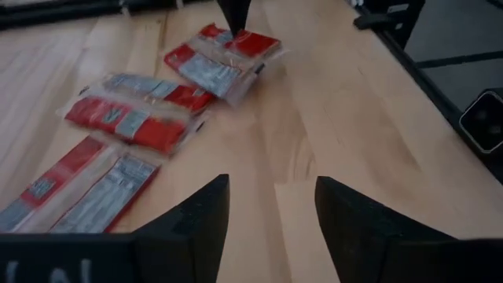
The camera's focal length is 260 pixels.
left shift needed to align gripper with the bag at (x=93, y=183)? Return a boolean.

true

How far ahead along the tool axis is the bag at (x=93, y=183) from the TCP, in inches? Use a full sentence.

Looking down the gripper's axis, the fingertips are behind the bag at (x=93, y=183) by 4.6 inches.

